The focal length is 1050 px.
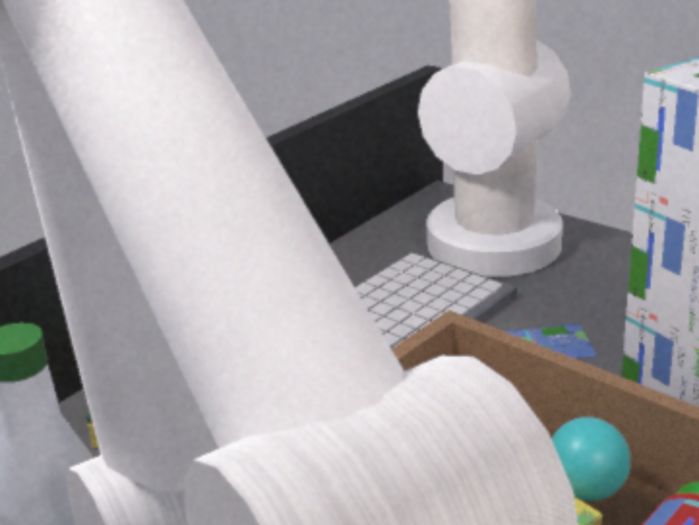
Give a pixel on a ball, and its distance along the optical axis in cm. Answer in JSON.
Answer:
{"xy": [593, 458], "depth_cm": 69.6}

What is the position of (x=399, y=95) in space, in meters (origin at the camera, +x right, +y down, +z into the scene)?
(0.056, -0.186, 1.160)

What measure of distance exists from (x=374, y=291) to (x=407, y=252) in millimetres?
89

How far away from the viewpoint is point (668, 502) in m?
0.65

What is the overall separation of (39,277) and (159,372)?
1.466ft

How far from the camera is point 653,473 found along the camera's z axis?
0.75 metres

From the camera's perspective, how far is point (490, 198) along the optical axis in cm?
103.5

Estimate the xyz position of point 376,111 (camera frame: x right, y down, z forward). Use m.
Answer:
(0.030, -0.164, 1.134)

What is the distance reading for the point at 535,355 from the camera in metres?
0.79

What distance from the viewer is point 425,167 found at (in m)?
1.24

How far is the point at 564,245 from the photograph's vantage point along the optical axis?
3.613 ft

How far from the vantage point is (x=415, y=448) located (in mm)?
264

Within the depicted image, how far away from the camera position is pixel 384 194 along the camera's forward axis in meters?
1.19
